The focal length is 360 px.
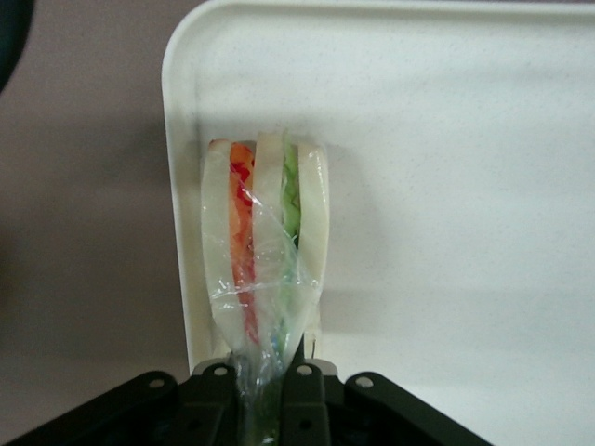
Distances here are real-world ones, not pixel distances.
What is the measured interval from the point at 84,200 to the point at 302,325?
14.0 centimetres

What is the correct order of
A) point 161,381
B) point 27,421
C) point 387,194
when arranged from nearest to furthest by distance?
point 161,381, point 387,194, point 27,421

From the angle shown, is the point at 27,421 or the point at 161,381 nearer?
the point at 161,381

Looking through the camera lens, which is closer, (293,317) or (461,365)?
(293,317)

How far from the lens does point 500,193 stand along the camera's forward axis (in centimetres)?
16.4

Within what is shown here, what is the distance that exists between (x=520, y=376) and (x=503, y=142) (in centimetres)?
13.2

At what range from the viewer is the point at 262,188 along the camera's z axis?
135mm

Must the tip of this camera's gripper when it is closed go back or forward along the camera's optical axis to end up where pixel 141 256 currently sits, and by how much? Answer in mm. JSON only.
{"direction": "forward", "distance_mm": 36}

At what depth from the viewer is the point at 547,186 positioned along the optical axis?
160mm

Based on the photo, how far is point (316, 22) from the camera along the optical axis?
14.5 centimetres

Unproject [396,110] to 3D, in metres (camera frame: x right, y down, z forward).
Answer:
(0.041, -0.051, 0.155)

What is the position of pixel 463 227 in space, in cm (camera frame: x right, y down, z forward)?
(7.8, 0.0, 17.1)

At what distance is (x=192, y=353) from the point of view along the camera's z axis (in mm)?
207

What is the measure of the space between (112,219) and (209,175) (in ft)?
0.286

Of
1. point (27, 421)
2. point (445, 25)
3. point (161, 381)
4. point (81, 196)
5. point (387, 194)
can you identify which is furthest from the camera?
point (27, 421)

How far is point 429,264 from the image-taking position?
18.0cm

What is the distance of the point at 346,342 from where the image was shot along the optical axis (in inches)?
7.93

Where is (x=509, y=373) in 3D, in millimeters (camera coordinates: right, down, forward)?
(117, 81, 199)

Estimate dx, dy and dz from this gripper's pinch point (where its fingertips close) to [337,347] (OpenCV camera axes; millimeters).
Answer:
(34, 15, 40)

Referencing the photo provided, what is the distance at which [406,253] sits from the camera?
7.03 inches

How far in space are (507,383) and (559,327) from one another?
0.043m

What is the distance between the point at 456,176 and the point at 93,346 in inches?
9.20

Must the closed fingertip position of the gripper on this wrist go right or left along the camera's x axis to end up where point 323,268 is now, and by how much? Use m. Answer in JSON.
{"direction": "right", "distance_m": 0.021}

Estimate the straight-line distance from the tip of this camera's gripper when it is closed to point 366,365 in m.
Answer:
0.071

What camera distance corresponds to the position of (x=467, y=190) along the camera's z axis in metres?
0.164

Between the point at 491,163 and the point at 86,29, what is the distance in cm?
18.8

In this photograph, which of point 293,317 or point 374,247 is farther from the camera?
point 374,247
